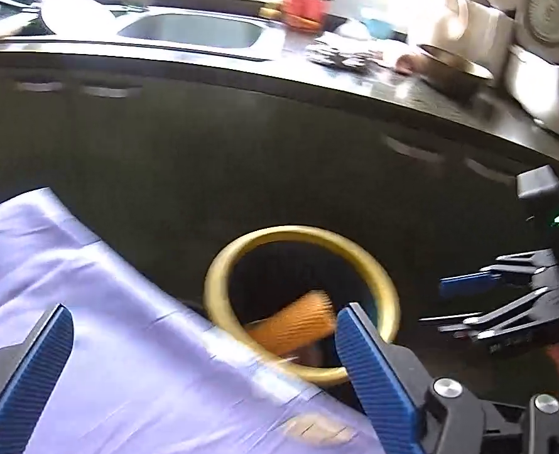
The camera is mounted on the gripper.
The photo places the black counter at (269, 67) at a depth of 67.8 cm.
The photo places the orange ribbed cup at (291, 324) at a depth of 51.3 cm.
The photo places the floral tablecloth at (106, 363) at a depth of 29.2 cm.
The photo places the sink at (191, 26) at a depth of 96.3 cm.
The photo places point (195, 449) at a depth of 25.7 cm.
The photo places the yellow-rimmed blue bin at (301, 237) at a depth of 54.3 cm.
